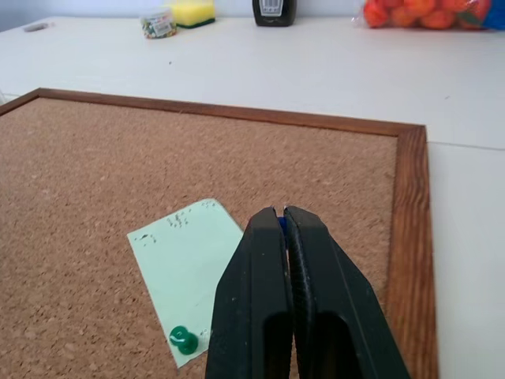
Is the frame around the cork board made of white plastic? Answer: No, it's brown and looks wooden.
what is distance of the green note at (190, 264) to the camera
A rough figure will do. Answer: Looks like 14 cm.
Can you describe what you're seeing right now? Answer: My dark gripper fingers are over a wood-framed cork board with a pale green note and a green pushpin on it, and a few items sit on the white surface behind it.
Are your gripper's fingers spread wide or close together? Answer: My gripper's fingers are close together.
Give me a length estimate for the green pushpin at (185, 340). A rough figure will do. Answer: Roughly 1 cm.
